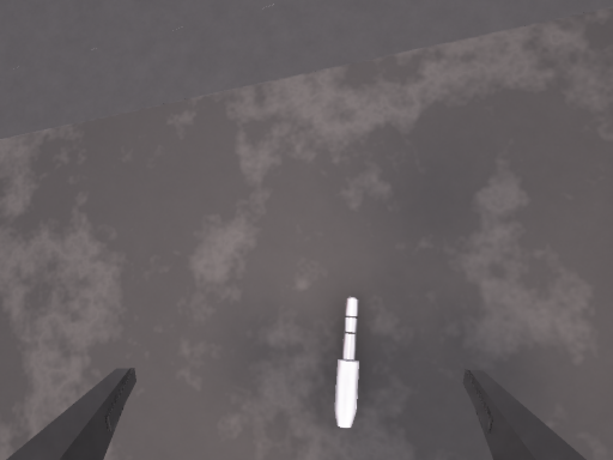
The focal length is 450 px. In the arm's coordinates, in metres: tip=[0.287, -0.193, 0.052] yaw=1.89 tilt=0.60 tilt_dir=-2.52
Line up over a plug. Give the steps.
Plug: pixel (347, 368)
Going straight down, the gripper lands at: (342, 347)
Gap right in the image ≈ 0.002 m
Gap up in the image ≈ -0.009 m
Image right, in the arm's axes = (cos(yaw), sin(yaw)) = (cos(1.89), sin(1.89)) = (-0.314, 0.949)
Image up, in the arm's axes = (-sin(yaw), cos(yaw)) = (-0.949, -0.314)
Move = gap right × image right + gap up × image up = 0.002 × (-0.314, 0.949) + (-0.009) × (-0.949, -0.314) = (0.008, 0.005) m
Goal = tip + move = (0.287, -0.193) + (0.008, 0.005) = (0.295, -0.188) m
Distance to move = √(0.008² + 0.005²) = 0.009 m
Lined up to begin with (within 0.02 m)? 0.009 < 0.02, so yes
